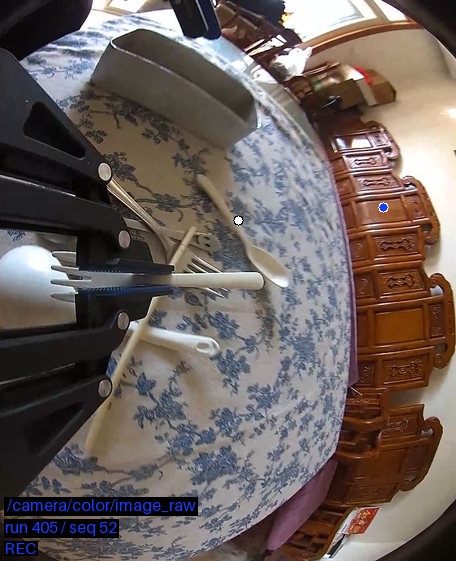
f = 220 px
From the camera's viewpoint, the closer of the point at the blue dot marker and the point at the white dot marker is the point at the white dot marker.
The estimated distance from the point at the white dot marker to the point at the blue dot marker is 136 centimetres.
